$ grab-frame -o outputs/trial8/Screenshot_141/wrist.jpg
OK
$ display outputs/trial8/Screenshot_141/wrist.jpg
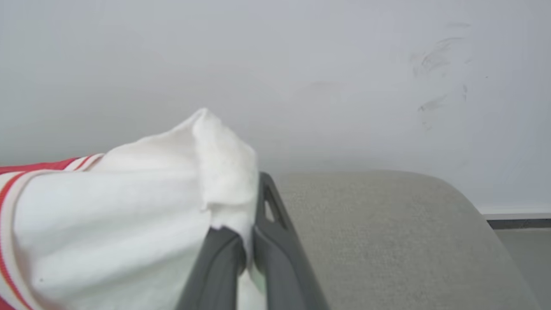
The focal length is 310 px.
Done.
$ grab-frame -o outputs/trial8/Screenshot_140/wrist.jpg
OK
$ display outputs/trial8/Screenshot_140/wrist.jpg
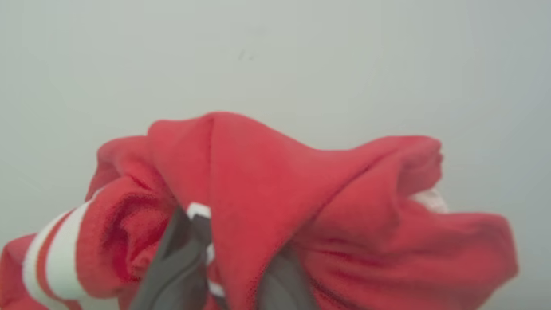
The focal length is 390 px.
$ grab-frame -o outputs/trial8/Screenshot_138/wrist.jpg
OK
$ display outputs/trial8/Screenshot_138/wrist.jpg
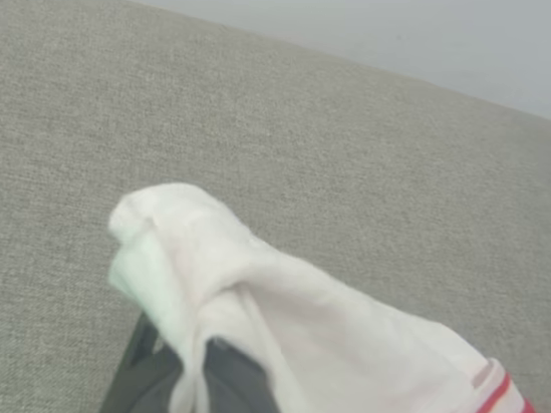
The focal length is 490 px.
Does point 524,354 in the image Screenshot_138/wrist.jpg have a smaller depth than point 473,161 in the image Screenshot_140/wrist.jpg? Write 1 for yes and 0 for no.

1

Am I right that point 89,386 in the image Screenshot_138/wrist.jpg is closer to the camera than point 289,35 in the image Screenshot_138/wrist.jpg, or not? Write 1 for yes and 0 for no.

1

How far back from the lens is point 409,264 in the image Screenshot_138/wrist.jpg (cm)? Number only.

24

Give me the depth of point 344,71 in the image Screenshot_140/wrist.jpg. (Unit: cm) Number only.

48

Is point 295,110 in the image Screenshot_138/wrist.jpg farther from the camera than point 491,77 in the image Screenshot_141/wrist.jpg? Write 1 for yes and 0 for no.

0

